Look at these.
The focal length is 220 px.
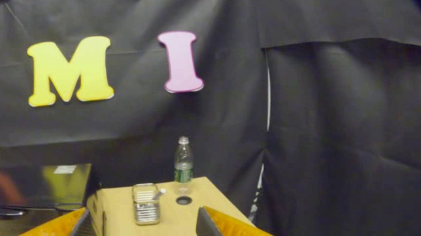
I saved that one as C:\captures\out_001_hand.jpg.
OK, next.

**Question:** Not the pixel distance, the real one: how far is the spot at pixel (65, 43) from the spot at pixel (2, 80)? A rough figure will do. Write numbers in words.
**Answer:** thirty-three centimetres

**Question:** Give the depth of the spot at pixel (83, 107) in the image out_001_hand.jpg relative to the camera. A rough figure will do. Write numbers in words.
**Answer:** seventy centimetres

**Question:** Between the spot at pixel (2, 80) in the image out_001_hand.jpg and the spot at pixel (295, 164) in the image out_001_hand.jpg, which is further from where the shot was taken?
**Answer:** the spot at pixel (295, 164) in the image out_001_hand.jpg

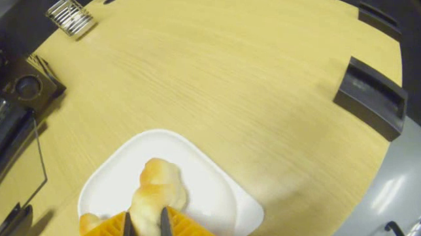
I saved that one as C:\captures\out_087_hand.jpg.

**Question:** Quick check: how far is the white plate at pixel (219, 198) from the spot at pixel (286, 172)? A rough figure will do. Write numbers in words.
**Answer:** six centimetres

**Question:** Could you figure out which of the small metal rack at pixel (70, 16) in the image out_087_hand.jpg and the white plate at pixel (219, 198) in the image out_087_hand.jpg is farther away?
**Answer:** the small metal rack

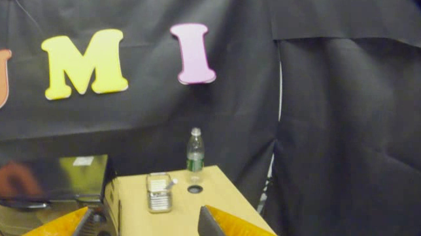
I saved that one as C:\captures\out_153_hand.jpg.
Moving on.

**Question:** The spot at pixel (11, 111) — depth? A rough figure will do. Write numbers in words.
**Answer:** fifty-seven centimetres

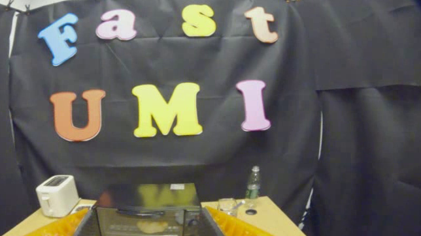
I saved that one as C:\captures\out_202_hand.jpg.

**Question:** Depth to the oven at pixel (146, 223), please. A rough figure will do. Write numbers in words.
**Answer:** fifty-three centimetres

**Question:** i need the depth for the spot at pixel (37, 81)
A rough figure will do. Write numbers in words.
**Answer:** eighty-three centimetres

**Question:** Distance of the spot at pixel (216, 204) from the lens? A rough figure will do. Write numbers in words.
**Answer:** ninety-one centimetres

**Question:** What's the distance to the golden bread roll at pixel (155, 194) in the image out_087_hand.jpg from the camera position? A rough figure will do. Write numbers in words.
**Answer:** thirteen centimetres

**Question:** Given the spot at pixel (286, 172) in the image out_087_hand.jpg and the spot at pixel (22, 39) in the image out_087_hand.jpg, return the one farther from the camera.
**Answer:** the spot at pixel (22, 39) in the image out_087_hand.jpg

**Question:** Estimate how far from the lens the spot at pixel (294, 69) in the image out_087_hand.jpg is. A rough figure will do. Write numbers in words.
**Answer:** nineteen centimetres

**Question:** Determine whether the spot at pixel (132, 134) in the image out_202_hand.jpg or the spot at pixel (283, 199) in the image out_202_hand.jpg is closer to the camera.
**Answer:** the spot at pixel (132, 134) in the image out_202_hand.jpg

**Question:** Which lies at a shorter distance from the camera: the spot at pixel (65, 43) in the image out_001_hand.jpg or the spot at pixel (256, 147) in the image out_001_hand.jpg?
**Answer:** the spot at pixel (65, 43) in the image out_001_hand.jpg

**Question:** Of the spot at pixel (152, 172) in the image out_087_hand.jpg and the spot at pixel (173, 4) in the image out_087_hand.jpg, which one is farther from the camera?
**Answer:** the spot at pixel (173, 4) in the image out_087_hand.jpg

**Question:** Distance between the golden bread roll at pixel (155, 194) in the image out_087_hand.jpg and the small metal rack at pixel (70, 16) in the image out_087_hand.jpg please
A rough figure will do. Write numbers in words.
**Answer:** forty-five centimetres

